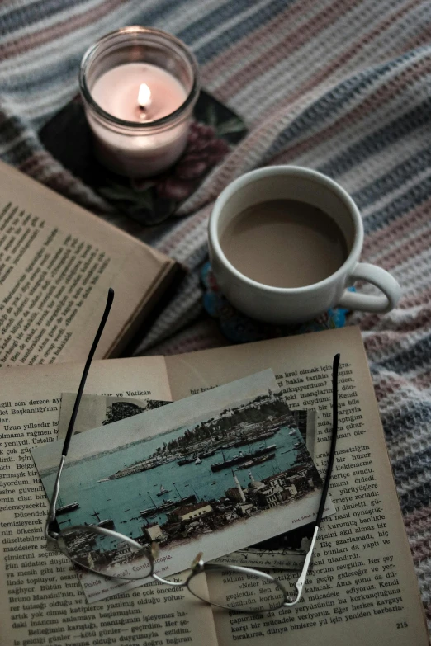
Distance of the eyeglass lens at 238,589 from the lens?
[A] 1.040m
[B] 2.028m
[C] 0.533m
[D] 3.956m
C
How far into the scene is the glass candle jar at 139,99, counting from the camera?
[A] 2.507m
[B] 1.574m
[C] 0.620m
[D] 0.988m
C
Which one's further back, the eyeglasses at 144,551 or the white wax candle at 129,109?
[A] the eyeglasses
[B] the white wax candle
B
